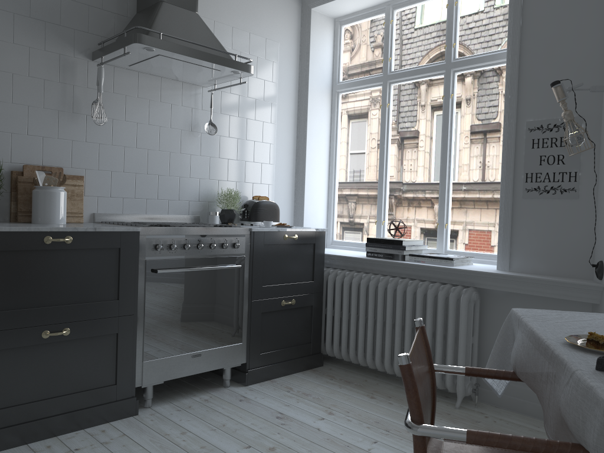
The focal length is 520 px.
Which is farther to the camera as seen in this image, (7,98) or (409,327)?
(409,327)

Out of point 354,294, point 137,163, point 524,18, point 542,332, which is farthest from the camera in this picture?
point 354,294

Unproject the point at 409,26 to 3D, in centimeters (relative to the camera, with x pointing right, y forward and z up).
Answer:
(85, 412, 157)

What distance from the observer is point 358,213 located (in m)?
4.48

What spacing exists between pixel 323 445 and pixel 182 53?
2.28 metres

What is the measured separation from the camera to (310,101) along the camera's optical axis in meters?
4.47

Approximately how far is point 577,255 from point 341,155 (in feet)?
7.29

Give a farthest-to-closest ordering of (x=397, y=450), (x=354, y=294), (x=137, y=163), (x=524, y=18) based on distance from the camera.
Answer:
1. (x=354, y=294)
2. (x=137, y=163)
3. (x=524, y=18)
4. (x=397, y=450)

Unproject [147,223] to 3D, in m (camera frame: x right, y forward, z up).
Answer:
(-0.95, 3.22, 0.02)

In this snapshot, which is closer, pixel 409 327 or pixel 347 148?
pixel 409 327

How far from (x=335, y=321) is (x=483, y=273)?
1.19 meters

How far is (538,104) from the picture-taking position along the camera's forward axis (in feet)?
10.1

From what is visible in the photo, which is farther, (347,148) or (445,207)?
(347,148)

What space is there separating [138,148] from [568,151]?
2595 millimetres

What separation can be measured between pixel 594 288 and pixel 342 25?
305 centimetres

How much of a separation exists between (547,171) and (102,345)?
2653 millimetres

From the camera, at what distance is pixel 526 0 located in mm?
3119

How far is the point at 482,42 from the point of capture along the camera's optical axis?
369cm

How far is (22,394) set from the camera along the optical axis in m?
2.48

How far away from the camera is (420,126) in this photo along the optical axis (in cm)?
405

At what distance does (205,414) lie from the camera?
115 inches

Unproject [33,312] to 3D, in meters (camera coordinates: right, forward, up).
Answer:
(-1.27, 2.49, -0.41)

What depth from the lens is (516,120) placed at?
3.15m
